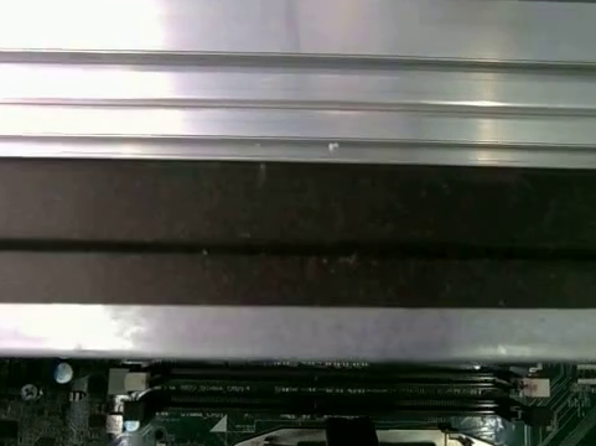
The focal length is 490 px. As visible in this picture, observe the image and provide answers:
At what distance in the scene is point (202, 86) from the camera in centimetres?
23.2

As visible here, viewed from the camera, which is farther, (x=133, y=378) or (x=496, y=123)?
(x=496, y=123)

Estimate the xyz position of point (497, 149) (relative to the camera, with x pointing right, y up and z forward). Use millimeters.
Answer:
(95, 35, 230)

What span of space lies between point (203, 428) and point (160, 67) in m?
0.160

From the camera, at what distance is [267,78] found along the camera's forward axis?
0.761 ft

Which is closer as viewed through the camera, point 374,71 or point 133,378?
point 133,378

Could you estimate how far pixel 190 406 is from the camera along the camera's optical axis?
7.33 inches

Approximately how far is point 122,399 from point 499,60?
0.221 meters

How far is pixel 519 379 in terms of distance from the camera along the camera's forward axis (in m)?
0.172

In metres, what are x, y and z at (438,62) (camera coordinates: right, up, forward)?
(0.066, 0.075, 0.230)

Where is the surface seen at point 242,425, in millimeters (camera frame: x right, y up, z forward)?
(-21, -78, 185)

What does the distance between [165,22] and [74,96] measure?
0.054m

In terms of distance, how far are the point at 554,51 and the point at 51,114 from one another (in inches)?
9.37

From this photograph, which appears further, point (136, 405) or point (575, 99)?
point (575, 99)

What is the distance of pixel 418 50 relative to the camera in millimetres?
231

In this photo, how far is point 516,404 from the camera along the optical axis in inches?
6.82

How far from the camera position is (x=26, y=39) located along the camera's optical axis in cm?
23.4

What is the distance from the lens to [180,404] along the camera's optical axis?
0.186 meters

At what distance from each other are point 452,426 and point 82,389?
143mm

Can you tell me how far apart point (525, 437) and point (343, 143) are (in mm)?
147

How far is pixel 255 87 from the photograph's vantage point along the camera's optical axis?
232 mm
